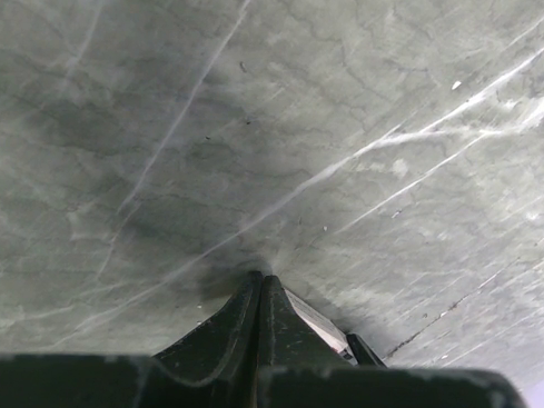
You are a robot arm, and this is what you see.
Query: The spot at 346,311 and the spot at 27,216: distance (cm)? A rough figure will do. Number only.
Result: 14
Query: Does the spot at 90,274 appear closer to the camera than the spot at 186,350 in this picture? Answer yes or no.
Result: No.
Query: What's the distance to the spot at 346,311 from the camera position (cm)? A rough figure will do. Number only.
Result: 20
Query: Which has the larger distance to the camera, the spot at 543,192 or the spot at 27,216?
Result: spot at 543,192
